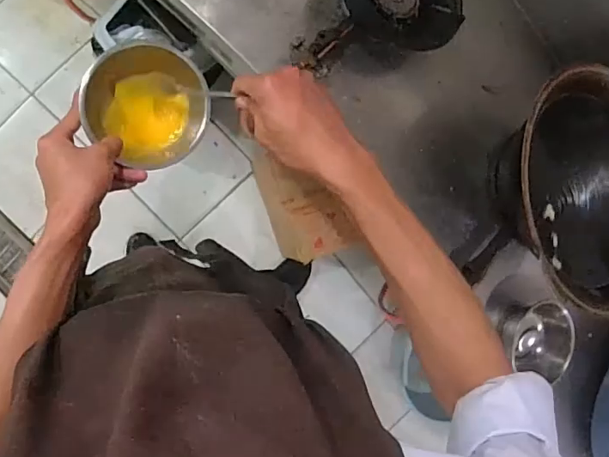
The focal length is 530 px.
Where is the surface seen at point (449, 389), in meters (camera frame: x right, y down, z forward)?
(0.132, 0.133, 0.440)

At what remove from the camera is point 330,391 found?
0.325 m

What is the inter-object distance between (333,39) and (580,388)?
0.914 m

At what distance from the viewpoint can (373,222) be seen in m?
0.443

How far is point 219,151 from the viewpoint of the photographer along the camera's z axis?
1468 mm

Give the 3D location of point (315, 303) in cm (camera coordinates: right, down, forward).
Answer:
(3.3, 22.2, 157.0)

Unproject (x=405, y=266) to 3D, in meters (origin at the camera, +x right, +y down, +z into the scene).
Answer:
(0.086, 0.029, 0.441)

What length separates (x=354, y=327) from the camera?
1564 millimetres

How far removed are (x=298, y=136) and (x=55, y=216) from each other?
0.215 meters

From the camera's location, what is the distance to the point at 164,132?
0.542m

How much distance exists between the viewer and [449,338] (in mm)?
434

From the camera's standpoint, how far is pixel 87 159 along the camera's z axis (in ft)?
1.446

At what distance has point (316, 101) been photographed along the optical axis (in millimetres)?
444

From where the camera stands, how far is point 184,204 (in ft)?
4.808

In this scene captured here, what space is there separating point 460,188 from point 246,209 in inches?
27.88
